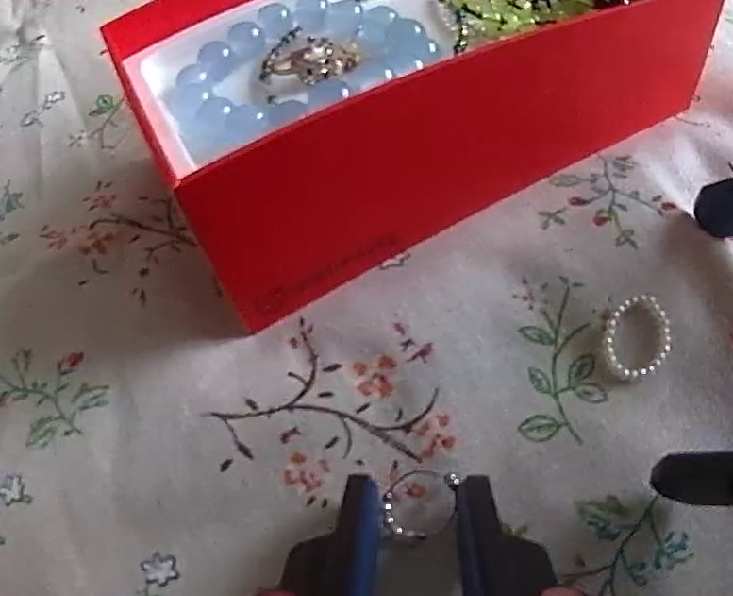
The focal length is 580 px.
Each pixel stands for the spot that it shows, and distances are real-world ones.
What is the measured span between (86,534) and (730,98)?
25.4 centimetres

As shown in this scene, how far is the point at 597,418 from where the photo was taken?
0.422 feet

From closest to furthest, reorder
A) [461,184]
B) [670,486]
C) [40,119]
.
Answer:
[670,486]
[461,184]
[40,119]

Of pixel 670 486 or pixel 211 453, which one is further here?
pixel 211 453

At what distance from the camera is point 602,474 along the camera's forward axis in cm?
12.1

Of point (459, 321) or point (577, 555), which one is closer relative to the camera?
point (577, 555)

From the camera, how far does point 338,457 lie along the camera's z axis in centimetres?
12.9

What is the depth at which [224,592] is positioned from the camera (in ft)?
0.369

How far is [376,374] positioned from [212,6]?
127mm

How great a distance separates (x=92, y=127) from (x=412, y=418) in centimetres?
17.0

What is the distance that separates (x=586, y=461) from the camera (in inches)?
4.86

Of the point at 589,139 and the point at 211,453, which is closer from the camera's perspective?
the point at 211,453

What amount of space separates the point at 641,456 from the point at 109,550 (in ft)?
0.420

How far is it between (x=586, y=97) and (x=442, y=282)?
2.68 inches

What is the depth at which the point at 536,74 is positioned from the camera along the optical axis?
0.134 metres

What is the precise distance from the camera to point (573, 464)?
4.86 inches

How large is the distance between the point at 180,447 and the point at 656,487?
111 mm

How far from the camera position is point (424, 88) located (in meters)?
0.120

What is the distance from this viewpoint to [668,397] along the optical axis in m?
0.128

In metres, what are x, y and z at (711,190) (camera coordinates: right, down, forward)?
(0.097, -0.033, 0.143)

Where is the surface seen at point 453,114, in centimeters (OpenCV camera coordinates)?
(2.0, -4.3, 13.0)

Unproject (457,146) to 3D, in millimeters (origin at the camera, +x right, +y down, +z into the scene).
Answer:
(22, -38, 139)

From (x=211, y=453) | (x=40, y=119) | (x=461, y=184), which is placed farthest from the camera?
(x=40, y=119)
